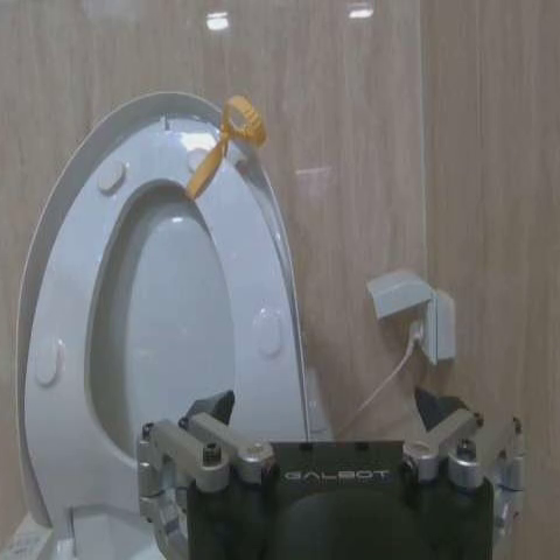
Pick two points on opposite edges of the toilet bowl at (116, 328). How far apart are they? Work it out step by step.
Real span ≈ 37.2 cm
Edge pixels: (18, 338), (297, 312)
Apparent span = √((297 - 18)² + (338 - 312)²) = 280 px
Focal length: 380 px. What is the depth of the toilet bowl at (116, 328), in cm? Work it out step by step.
Distance = focal length · real span / apparent span = 380 · 37.2 / 280 = 50.5 cm
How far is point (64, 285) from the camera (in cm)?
50.4
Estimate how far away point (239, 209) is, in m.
0.519
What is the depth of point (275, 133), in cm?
79.1
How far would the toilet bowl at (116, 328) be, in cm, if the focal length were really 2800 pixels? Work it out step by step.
Distance = focal length · real span / apparent span = 2800 · 37.2 / 280 = 372.0 cm
